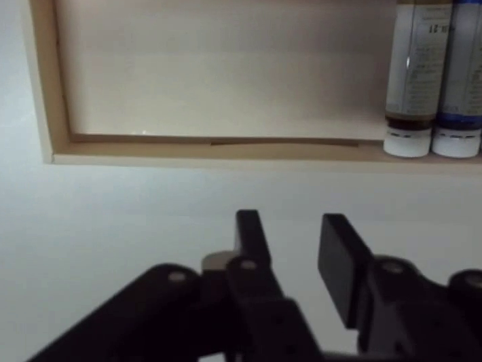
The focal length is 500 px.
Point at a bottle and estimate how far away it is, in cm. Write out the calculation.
Pixel: (425, 6)
Endpoints: (389, 70), (442, 76)
Size in pixels = √((442 - 389)² + (76 - 70)²) = 53 px
Physical size ≈ 2.4 cm
Distance = focal length · physical size / size in pixels = 500 · 2.4 / 53 = 22.6 cm
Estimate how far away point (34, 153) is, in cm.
29.4
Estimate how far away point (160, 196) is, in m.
0.30
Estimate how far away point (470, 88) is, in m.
0.23
